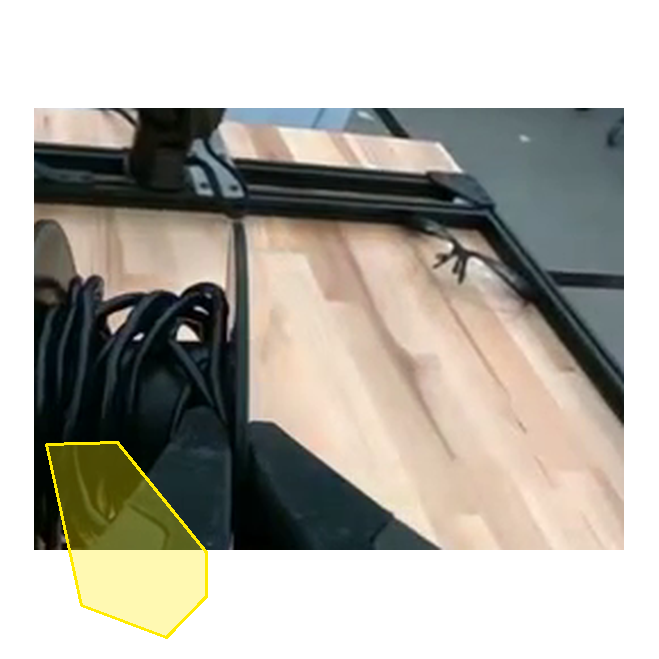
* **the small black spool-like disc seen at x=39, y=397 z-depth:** 116 mm
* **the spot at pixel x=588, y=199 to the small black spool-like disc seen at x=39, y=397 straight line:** 2977 mm
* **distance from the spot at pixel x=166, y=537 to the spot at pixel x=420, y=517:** 484 mm
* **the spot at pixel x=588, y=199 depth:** 2895 mm
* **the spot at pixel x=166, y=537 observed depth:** 67 mm
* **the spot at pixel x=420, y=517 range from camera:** 532 mm
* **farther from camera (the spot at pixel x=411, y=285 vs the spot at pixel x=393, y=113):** the spot at pixel x=393, y=113
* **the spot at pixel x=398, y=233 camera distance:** 792 mm
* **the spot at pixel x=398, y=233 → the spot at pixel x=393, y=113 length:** 2282 mm
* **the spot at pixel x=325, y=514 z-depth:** 76 mm
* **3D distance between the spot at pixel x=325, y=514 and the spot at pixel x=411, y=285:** 662 mm
